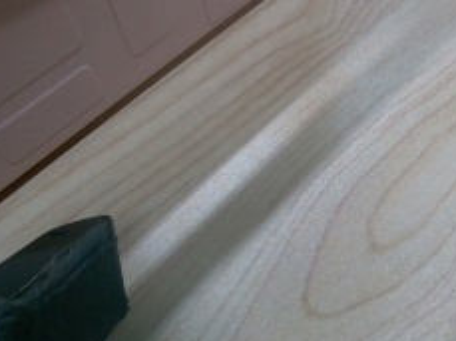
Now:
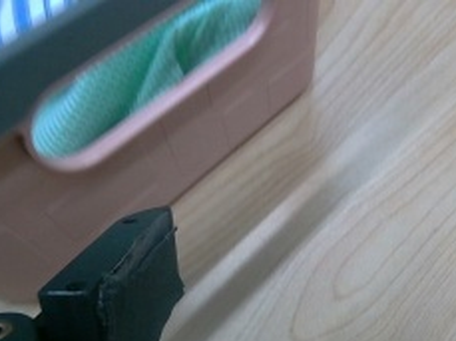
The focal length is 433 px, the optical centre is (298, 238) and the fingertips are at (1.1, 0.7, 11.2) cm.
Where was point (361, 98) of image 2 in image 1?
out of view
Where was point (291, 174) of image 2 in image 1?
[301, 68]
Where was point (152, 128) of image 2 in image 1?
out of view
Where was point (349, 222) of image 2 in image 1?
[388, 138]
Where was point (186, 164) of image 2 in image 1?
[139, 38]
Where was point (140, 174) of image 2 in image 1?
[55, 37]
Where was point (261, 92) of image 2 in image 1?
out of view
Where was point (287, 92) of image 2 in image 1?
out of view
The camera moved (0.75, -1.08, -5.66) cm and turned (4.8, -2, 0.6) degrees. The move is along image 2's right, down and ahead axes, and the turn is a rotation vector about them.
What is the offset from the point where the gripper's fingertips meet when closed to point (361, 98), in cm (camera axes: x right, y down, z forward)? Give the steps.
Same point in image 1: out of view, so can't triangulate
Depth by eye ≈ 20.0 cm
Right of the camera = (x - centre x) * depth / focal length = (361 - 298) * 20.0 / 433 = 2.9 cm
Down from the camera = (y - centre y) * depth / focal length = (98 - 238) * 20.0 / 433 = -6.5 cm
Offset = (right, down, depth) - fingertips = (2.9, -6.5, 20.0) - (1.1, 0.7, 11.2) = (1.8, -7.2, 8.8) cm
Between the fingers? no
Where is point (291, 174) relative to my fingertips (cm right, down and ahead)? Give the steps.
Same point in image 1: (301, 68)
Lens distortion: small
With the camera's turn undone = (301, 68) rotated by (-4.8, 2, -0.6) degrees = (314, 108)
Parallax in y = 108 - 174 = -66 px
Pixels from centre = 108 - 238 = -130 px
Depth = (focal length * move down - pixels from centre * move ahead) / parallax = (433 * (-1.08) - (-130) * (-5.66)) / (-66) = (-467.64 - 735.8) / (-66) = -1203.44 / (-66) = 18.2 cm
Right of the camera = (x - centre x) * depth / focal length = (291 - 298) * 18.2 / 433 = -0.3 cm
Down from the camera = (y - centre y) * depth / focal length = (174 - 238) * 18.2 / 433 = -2.7 cm
Offset = (right, down, depth) - fingertips = (-0.3, -2.7, 18.2) - (1.1, 0.7, 11.2) = (-1.4, -3.4, 7.0) cm
Between the fingers? no
